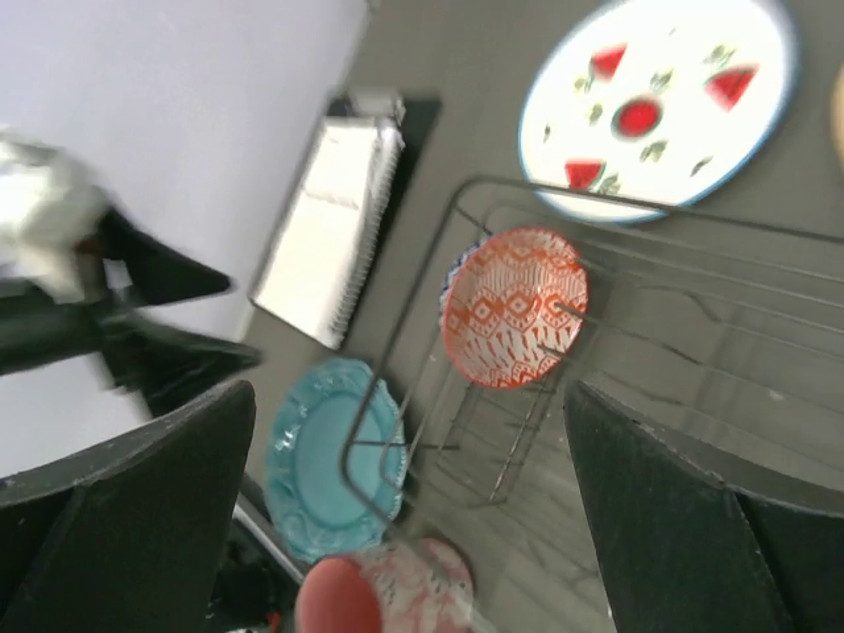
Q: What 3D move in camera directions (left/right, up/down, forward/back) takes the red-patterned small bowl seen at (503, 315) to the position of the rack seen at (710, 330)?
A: 146 mm to the right, 10 mm down, 3 mm back
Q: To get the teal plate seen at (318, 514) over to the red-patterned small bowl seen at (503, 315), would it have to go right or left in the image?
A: Right
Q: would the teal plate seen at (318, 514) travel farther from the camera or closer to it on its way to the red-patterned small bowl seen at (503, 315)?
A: Closer
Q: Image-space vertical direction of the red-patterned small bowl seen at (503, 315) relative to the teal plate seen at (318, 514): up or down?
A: Up
